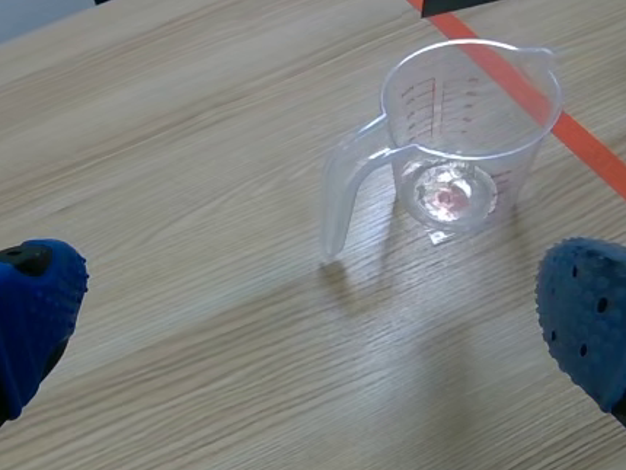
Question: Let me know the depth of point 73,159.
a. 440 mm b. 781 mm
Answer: a.

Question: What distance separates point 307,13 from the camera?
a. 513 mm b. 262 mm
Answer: a.

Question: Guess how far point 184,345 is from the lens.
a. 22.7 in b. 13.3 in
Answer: b.

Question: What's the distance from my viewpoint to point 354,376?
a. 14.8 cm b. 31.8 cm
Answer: b.

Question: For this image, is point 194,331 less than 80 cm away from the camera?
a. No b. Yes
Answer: b.

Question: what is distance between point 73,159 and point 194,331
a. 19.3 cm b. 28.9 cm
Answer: a.

